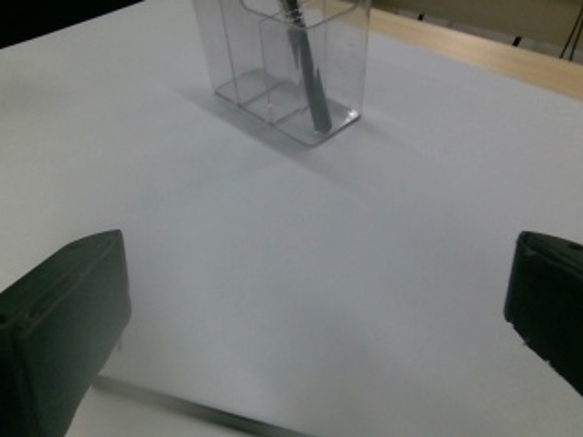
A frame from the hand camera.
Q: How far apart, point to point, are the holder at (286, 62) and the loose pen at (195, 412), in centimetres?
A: The distance is about 20.1 cm.
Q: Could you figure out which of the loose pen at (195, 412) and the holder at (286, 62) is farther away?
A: I'd go with the holder.
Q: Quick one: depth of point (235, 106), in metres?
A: The camera is 0.330 m from point (235, 106).
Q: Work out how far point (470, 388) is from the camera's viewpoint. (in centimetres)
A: The depth is 16.6 cm.
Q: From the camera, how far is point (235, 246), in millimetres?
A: I'd say 227 mm.
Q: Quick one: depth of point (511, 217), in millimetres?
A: It's roughly 228 mm from the lens.
